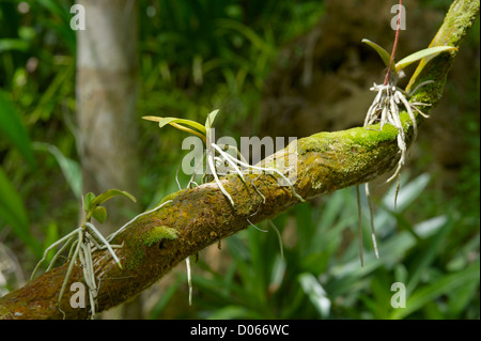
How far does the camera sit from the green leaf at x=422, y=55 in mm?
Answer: Around 576 millimetres
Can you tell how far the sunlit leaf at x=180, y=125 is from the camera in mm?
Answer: Around 533 millimetres
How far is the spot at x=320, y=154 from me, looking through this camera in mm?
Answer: Around 542 millimetres
